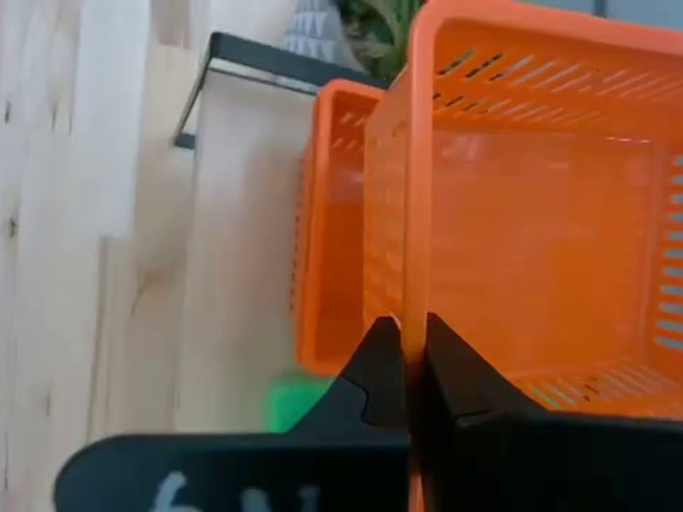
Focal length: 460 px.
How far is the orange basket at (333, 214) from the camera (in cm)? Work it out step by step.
Real span ≈ 12.0 cm
Edges: (321, 376), (345, 79)
Apparent span = √((345 - 321)² + (376 - 79)²) = 298 px
Distance = focal length · real span / apparent span = 460 · 12.0 / 298 = 18.5 cm
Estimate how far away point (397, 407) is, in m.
0.06
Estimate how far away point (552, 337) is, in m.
0.18
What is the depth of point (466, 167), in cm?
16.2
